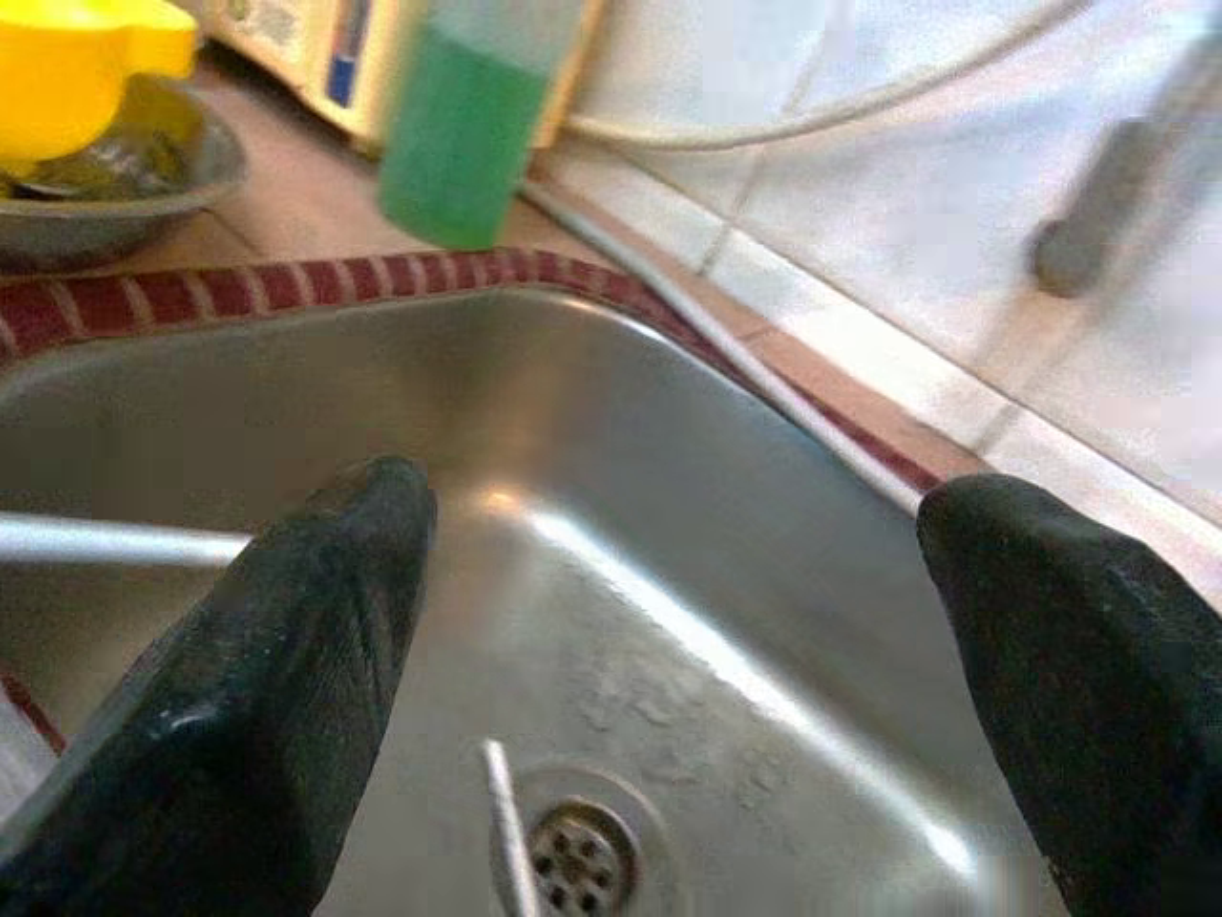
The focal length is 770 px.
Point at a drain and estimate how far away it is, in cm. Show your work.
Location: (583, 851)
Edges: (531, 857), (634, 857)
Size in pixels = 634 - 531 = 103 px
Actual size ≈ 4.5 cm
Depth = focal length * actual size / size in pixels = 770 * 4.5 / 103 = 33.6 cm
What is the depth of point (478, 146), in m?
0.319
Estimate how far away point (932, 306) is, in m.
0.407
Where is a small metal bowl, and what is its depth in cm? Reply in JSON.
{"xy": [167, 161], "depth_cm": 23.2}
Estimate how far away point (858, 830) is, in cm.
37.3
